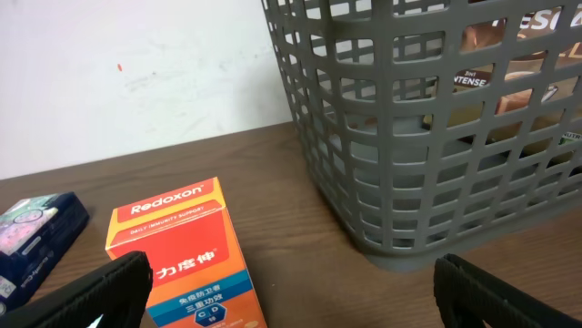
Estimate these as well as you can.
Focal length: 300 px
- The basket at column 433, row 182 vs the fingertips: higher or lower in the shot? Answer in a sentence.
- In the shot, the basket at column 433, row 182 appears higher than the fingertips.
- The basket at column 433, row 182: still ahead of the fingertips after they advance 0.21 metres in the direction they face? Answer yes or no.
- no
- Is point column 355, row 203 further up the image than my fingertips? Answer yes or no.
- Yes.
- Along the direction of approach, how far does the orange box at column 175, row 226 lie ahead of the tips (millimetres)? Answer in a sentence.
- Along the gripper's pointing direction, the orange box at column 175, row 226 lies ahead of the fingertips by 64 millimetres.
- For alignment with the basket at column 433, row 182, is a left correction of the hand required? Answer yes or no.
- no
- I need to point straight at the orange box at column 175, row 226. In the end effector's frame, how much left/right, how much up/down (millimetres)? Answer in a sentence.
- In the end effector's frame, pointing the fingers straight at the orange box at column 175, row 226 calls for a shift of 67 millimetres to the left and 33 millimetres down.
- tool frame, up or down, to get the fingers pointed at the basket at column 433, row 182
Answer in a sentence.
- To aim directly at the basket at column 433, row 182, the end effector must shift, in its own frame, down.
